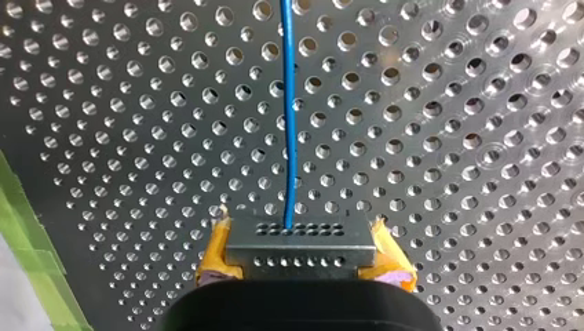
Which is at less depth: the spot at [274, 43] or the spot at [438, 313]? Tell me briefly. That would be the spot at [274, 43].
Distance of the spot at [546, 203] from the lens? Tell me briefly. I'd estimate 236 millimetres.
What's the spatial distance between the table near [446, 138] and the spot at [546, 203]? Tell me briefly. Around 71 millimetres.
